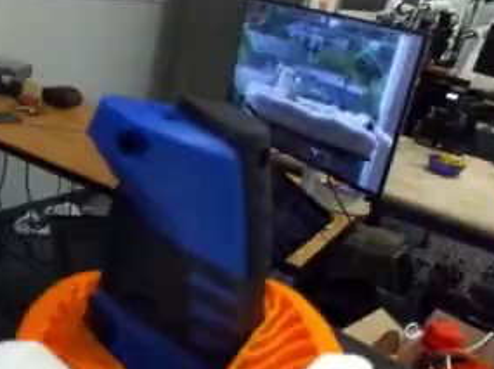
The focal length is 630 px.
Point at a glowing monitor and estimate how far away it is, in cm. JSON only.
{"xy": [328, 85], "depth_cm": 139.3}
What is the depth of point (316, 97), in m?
1.427
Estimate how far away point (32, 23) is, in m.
2.548
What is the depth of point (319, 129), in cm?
142.8
